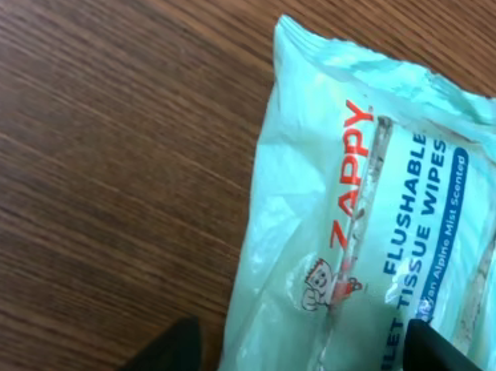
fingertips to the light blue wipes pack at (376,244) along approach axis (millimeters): 7
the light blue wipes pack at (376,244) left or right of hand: right
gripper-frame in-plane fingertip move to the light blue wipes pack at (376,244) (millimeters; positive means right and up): [16, 21]
